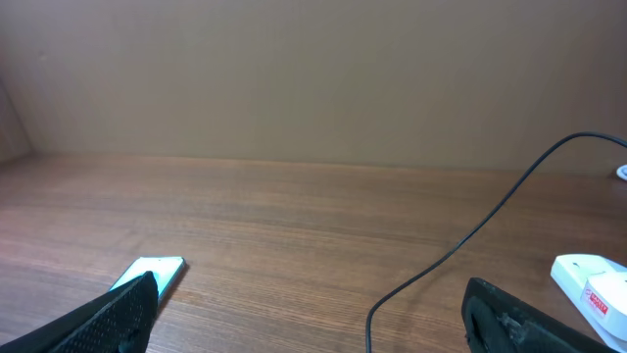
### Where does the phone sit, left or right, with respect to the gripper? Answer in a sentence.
Aligning the TCP with the phone requires a shift to the left.

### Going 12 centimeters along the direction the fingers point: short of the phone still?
Yes

